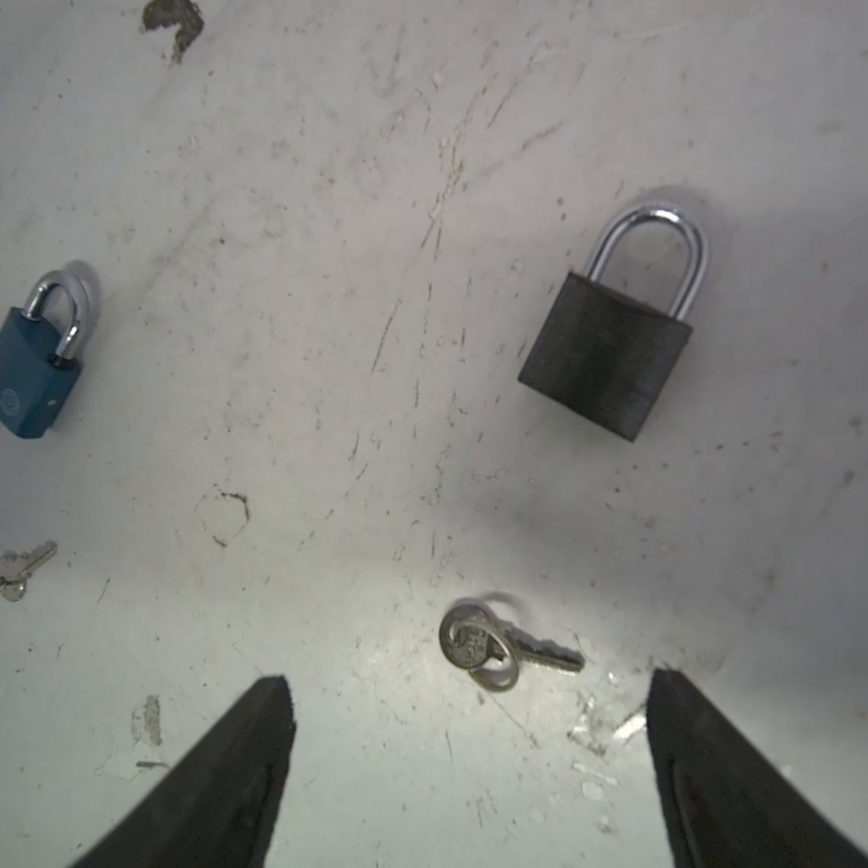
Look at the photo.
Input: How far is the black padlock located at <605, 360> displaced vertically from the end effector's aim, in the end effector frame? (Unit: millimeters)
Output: Moving 48 mm up aligns it.
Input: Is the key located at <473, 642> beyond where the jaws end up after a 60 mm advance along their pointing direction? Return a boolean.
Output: false
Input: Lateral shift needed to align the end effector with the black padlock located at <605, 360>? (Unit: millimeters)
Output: Roughly 34 mm to the right.
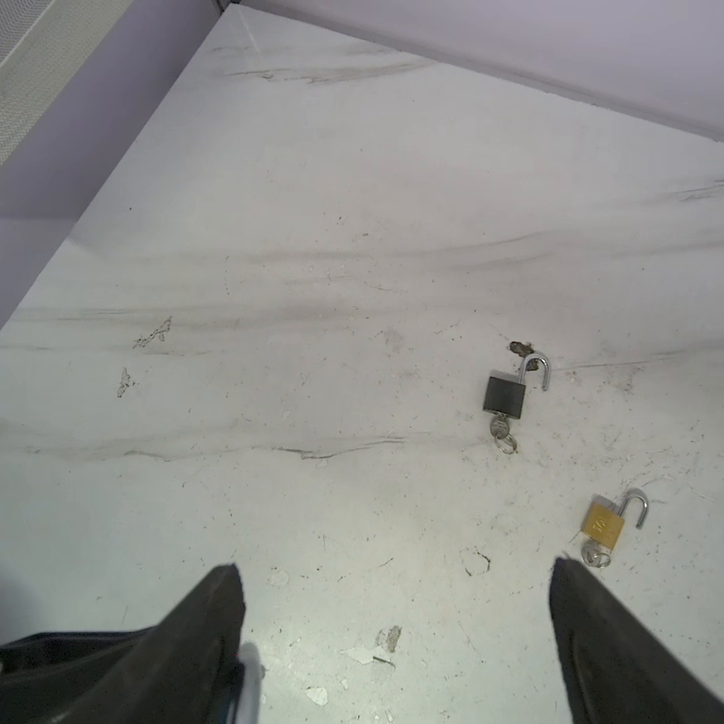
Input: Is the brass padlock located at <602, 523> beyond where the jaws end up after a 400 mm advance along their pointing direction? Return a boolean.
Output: false
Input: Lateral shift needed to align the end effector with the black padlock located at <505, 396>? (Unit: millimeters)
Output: Roughly 103 mm to the right.
